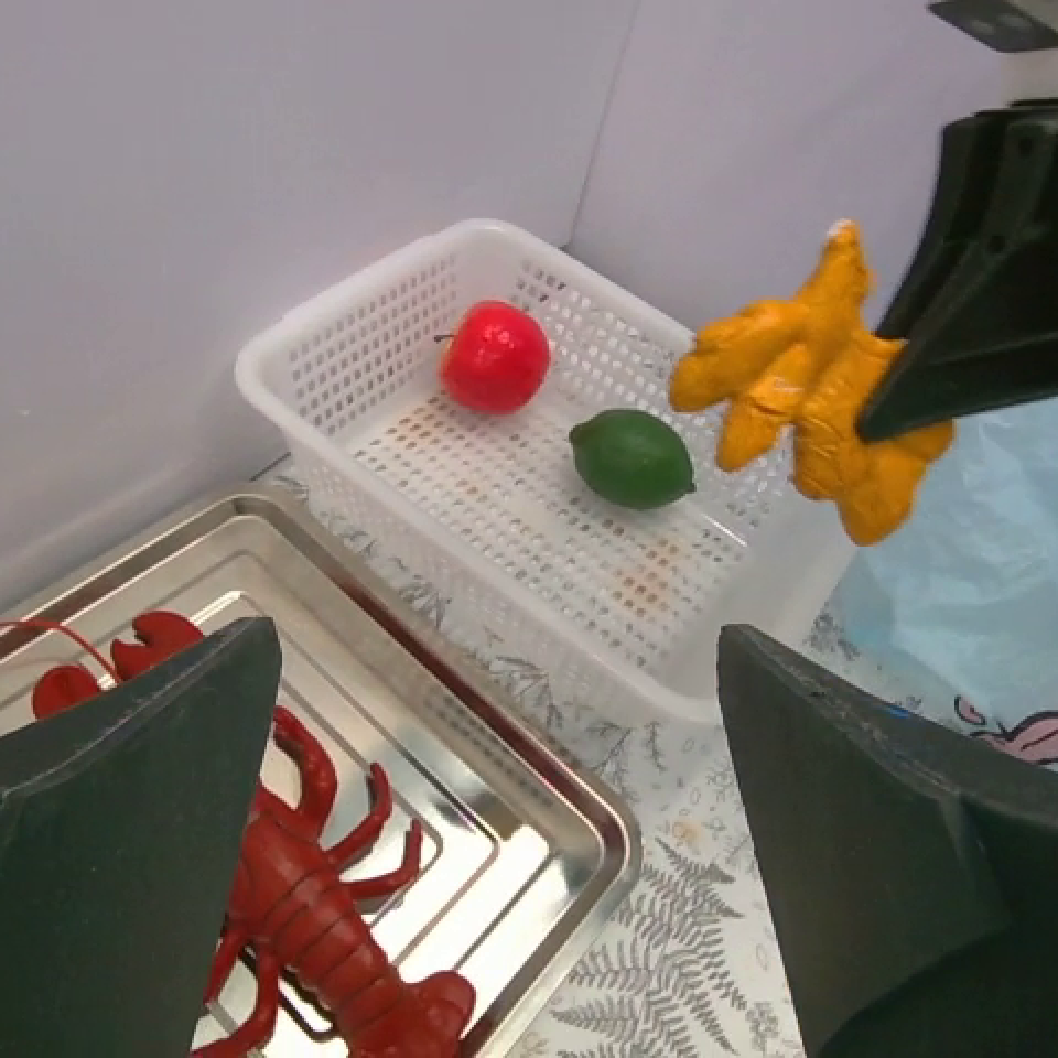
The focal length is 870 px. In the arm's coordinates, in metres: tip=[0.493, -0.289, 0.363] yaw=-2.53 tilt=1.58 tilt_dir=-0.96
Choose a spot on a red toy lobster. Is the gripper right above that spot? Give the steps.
Red toy lobster: at (311, 904)
Going straight down, the gripper lands at: (366, 1021)
Error right in the image: about -0.030 m
Error up in the image: about 0.042 m
Image right, in the arm's axes = (cos(yaw), sin(yaw)) = (cos(-2.53), sin(-2.53)) = (-0.819, -0.574)
Image up, in the arm's axes = (-sin(yaw), cos(yaw)) = (0.574, -0.819)
Move = error right * image right + error up * image up = -0.030 * (-0.819, -0.574) + 0.042 * (0.574, -0.819) = (0.049, -0.017) m
Goal = tip + move = (0.493, -0.289) + (0.049, -0.017) = (0.542, -0.306) m
Length of the move = sqrt(0.049^2 + (-0.017)^2) = 0.052 m
Lined up (within 0.02 m)? 0.052 >= 0.02, so no
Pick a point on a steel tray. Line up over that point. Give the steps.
Steel tray: at (543, 761)
Going straight down, the gripper lands at: (366, 1021)
Error right in the image: about 0.088 m
Error up in the image: about 0.141 m
Image right, in the arm's axes = (cos(yaw), sin(yaw)) = (cos(-2.53), sin(-2.53)) = (-0.819, -0.574)
Image up, in the arm's axes = (-sin(yaw), cos(yaw)) = (0.574, -0.819)
Move = error right * image right + error up * image up = 0.088 * (-0.819, -0.574) + 0.141 * (0.574, -0.819) = (0.009, -0.166) m
Goal = tip + move = (0.493, -0.289) + (0.009, -0.166) = (0.502, -0.455) m
Length of the move = sqrt(0.009^2 + (-0.166)^2) = 0.166 m
Already lined up (within 0.02 m)? 0.166 >= 0.02, so no
